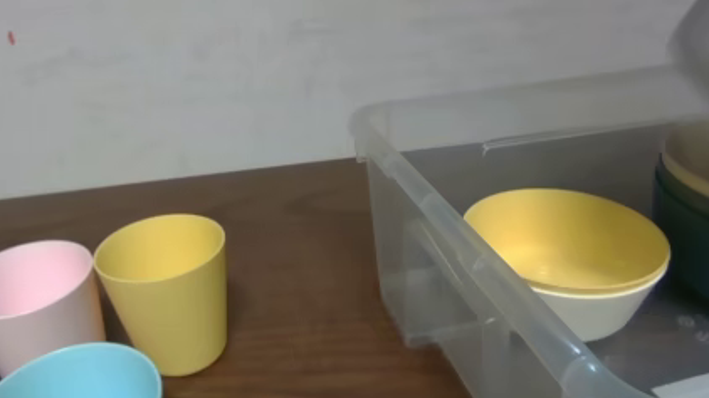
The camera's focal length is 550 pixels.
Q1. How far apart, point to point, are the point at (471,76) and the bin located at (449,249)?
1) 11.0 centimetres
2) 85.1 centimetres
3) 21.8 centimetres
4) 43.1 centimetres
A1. 4

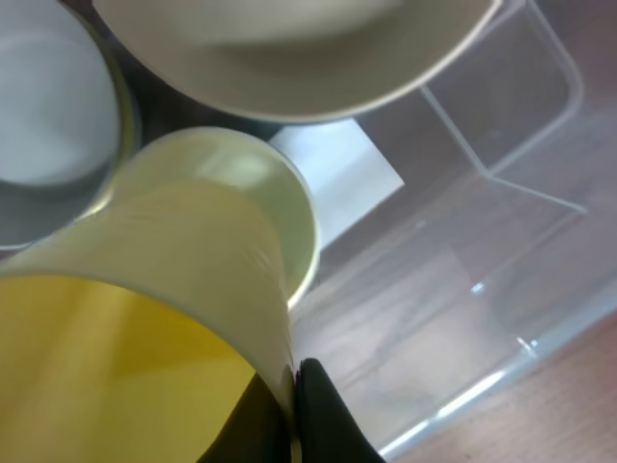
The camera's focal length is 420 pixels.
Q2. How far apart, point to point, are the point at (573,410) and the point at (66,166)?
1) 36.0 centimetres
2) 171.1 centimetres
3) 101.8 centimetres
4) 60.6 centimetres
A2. 1

